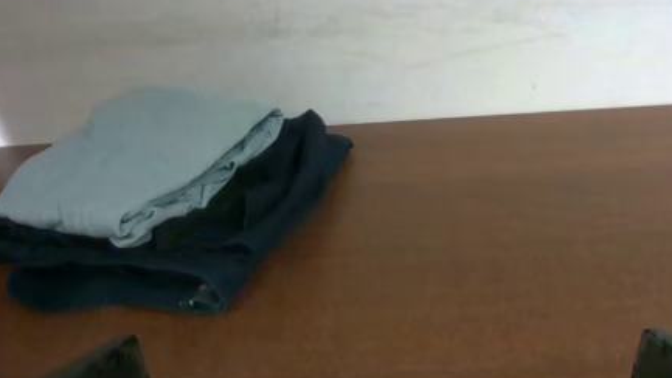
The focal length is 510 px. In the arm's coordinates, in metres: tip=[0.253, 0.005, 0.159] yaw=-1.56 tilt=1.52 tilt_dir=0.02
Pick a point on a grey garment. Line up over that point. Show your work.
Grey garment: pixel (138, 171)
Going straight down, the gripper lands: below the picture
Offset right in the picture ≈ -0.218 m
Offset up in the picture ≈ 0.295 m
Picture right, in the arm's axes = (cos(yaw), sin(yaw)) = (cos(-1.56), sin(-1.56)) = (0.011, -1.000)
Picture up, in the arm's axes = (-sin(yaw), cos(yaw)) = (1.000, 0.011)
Move = offset right × picture right + offset up × picture up = -0.218 × (0.011, -1.000) + 0.295 × (1.000, 0.011) = (0.293, 0.221) m
New position = tip + move = (0.253, 0.005) + (0.293, 0.221) = (0.546, 0.226) m
Length of the move = √(0.293² + 0.221²) = 0.367 m
Lined up to begin with (within 0.02 m)? 0.367 ≥ 0.02, so no
